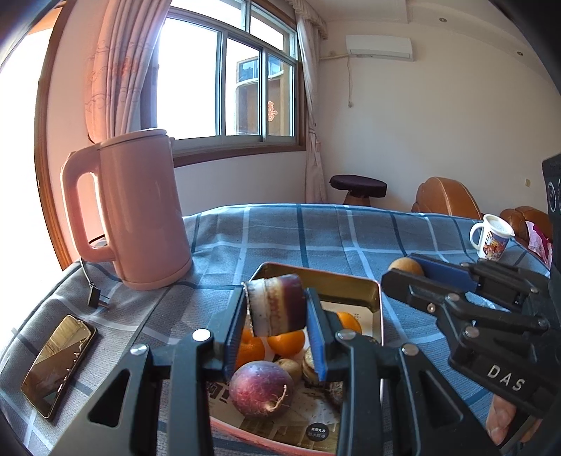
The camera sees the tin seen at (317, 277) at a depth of 10.2 inches.
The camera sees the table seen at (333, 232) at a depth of 15.8 inches.
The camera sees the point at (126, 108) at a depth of 23.0 inches.
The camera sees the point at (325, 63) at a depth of 75.5 inches.
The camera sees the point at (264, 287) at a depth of 4.3 inches.
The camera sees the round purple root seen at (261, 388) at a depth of 4.7 inches.
